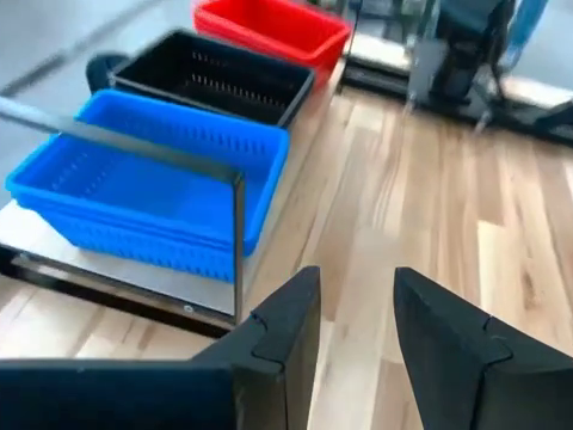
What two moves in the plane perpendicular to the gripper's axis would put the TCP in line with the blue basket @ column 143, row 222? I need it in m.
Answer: left 0.128; down 0.031
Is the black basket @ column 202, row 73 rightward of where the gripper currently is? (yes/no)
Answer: No.
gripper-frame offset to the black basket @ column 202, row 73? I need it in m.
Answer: left 0.151; up 0.061; forward 0.357
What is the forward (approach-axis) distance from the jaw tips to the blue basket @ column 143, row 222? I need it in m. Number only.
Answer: 0.132
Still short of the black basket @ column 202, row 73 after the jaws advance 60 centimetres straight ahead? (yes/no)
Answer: No.
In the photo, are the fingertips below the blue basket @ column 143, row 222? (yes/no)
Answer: Yes.
